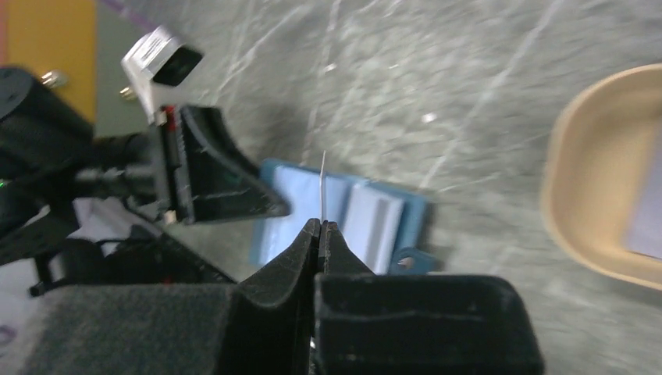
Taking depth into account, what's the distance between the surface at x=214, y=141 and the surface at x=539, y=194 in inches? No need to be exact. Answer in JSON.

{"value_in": 10}

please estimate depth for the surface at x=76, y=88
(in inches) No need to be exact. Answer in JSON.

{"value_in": 16}

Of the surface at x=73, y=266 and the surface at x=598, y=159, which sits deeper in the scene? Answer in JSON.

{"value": "surface at x=73, y=266"}

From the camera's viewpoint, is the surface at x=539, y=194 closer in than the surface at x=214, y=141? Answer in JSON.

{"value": true}

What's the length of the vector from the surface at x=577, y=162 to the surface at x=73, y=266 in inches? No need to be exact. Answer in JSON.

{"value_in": 20}

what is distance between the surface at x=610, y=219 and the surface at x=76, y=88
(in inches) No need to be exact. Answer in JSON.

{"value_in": 21}

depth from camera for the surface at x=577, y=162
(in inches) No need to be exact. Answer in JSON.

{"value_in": 8}

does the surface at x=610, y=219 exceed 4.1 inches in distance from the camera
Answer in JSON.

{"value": true}

